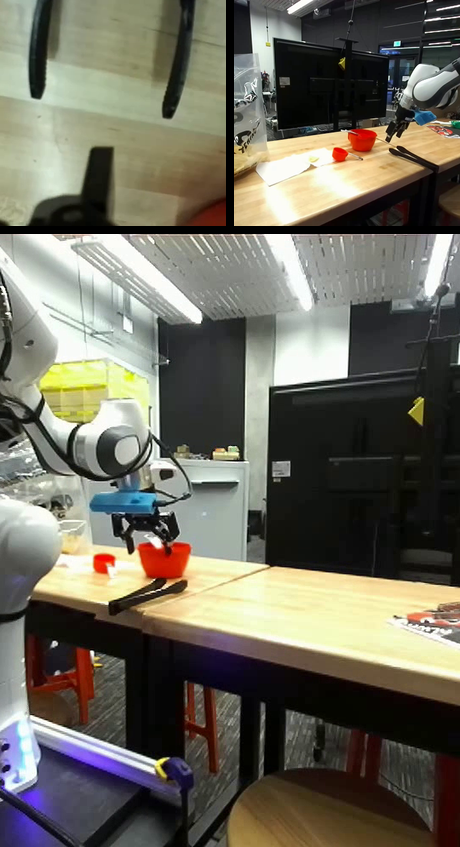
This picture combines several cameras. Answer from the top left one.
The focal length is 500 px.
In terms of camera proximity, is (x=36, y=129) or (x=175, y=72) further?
(x=36, y=129)

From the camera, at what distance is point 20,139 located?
0.272 m

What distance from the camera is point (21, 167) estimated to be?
287 millimetres

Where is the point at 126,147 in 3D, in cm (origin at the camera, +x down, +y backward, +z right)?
(1.9, -26.9, 0.8)

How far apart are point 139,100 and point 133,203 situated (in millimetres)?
80

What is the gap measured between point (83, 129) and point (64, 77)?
0.115ft

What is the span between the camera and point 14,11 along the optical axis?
0.221 meters

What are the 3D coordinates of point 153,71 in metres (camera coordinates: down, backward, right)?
(-0.020, -0.235, 0.019)

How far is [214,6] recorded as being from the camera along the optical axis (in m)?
0.210

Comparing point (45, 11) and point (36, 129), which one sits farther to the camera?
point (36, 129)

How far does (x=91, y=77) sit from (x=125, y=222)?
4.52 inches

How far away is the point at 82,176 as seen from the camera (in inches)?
11.34

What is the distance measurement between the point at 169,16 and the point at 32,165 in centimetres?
12.2

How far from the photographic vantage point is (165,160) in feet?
0.899

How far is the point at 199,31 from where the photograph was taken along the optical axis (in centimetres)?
21.8

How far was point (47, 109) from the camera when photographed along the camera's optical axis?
0.257 meters

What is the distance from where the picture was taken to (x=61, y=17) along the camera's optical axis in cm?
22.1

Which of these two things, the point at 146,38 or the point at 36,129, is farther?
the point at 36,129

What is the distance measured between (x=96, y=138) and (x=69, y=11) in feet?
0.251

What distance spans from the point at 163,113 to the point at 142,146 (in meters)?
0.030

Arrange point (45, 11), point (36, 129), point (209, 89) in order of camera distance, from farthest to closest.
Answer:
point (36, 129)
point (209, 89)
point (45, 11)

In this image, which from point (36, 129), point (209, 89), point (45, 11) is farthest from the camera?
point (36, 129)

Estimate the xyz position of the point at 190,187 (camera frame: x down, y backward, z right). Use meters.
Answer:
(0.043, -0.287, 0.045)
